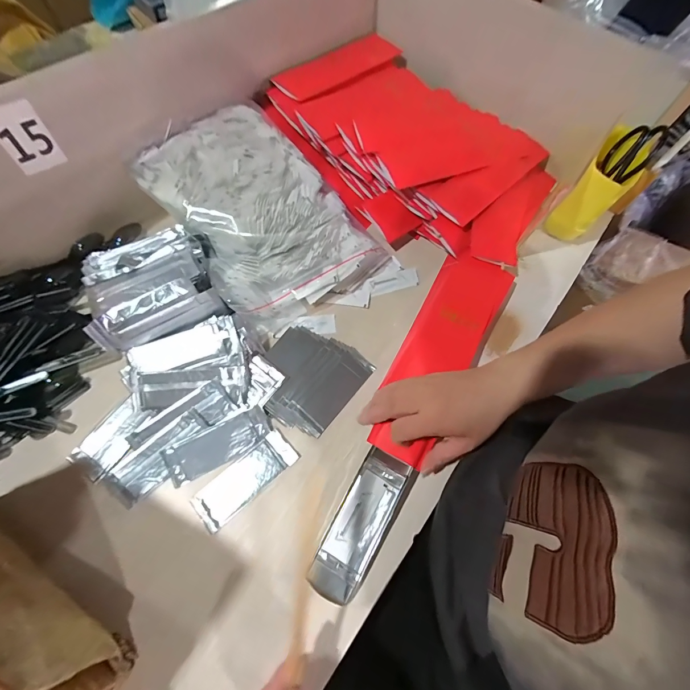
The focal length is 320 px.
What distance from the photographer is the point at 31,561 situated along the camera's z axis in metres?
0.320

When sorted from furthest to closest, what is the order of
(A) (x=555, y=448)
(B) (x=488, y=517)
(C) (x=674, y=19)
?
(C) (x=674, y=19) → (B) (x=488, y=517) → (A) (x=555, y=448)

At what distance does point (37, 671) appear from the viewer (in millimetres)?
221

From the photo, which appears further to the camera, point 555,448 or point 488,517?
point 488,517

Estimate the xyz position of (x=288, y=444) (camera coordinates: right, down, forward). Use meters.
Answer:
(-0.070, 0.124, 0.403)

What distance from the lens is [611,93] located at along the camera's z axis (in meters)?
0.635

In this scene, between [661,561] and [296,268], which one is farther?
[296,268]

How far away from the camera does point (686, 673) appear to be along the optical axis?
148mm

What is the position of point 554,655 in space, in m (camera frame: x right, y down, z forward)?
(0.120, 0.179, 0.187)

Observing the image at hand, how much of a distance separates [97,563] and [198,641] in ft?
0.442

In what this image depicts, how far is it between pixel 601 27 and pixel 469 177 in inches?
10.57

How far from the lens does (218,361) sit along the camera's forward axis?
395mm

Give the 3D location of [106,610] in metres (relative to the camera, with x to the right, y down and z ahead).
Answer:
(-0.238, 0.265, 0.325)

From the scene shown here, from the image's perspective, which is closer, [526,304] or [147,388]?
[147,388]

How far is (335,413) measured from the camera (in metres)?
0.418

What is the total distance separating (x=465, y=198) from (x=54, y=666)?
67.3 cm

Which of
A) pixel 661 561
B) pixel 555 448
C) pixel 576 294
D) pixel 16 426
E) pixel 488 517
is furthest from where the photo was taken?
pixel 576 294

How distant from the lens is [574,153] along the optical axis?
808 mm

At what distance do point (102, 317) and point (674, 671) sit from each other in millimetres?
512

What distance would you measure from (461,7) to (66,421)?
919 mm

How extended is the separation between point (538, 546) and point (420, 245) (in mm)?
442

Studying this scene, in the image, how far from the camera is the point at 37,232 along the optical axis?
0.451m

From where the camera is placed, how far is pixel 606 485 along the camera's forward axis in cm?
20.3
